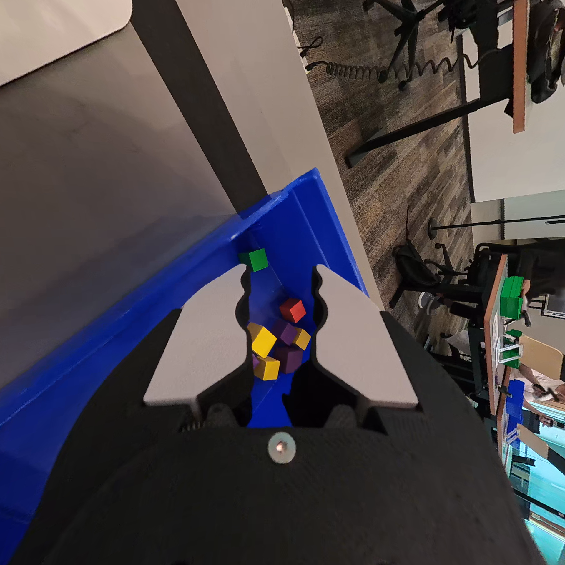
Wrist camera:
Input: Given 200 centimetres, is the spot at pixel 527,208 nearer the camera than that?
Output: no
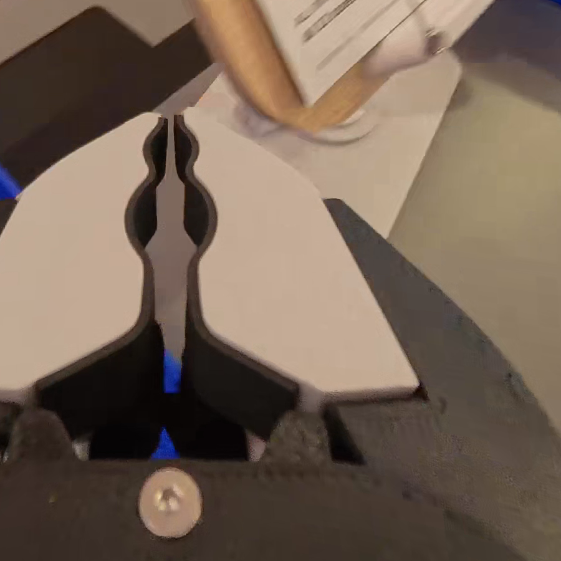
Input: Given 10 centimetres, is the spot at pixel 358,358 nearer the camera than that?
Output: yes
